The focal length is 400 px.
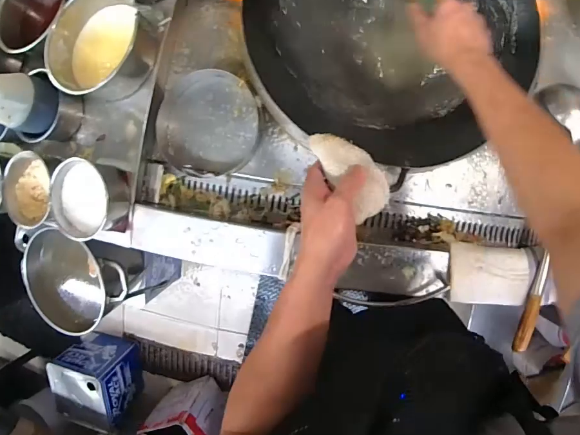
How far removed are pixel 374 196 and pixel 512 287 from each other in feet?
1.127

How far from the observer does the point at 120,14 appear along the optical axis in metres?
0.614

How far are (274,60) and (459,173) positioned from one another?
400 mm

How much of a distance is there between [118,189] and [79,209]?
0.084 metres

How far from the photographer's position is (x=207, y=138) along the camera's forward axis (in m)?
0.678

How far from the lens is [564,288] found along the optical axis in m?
0.254

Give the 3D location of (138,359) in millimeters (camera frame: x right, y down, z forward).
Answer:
(-651, 600, 1509)

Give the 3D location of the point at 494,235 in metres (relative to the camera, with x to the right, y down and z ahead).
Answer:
(0.378, 0.042, 0.674)

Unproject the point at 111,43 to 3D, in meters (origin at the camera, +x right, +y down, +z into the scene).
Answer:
(-0.332, -0.288, 0.606)

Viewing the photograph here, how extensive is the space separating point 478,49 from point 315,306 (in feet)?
1.104

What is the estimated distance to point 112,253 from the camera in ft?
3.239

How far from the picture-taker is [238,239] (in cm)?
63.5

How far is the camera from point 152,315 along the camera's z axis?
4.764 ft

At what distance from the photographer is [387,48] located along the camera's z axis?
0.563m

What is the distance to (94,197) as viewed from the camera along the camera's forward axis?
551 mm

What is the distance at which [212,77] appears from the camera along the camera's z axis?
66.5 cm
